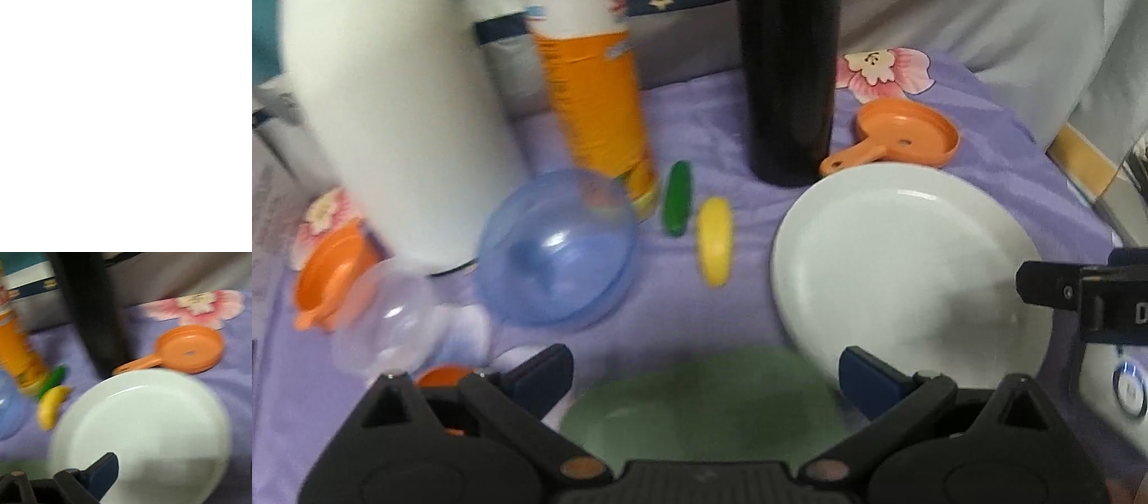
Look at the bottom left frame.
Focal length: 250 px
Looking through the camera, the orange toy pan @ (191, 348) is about 33 cm away.
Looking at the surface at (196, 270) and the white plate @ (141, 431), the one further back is the surface at (196, 270).
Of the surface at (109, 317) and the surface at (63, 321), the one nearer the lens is the surface at (109, 317).
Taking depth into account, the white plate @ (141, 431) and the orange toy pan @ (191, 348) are 14 cm apart.
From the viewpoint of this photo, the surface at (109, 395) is 30 cm away.
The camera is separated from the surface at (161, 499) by 20 cm.
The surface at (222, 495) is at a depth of 18 cm.
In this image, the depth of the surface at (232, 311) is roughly 37 cm.
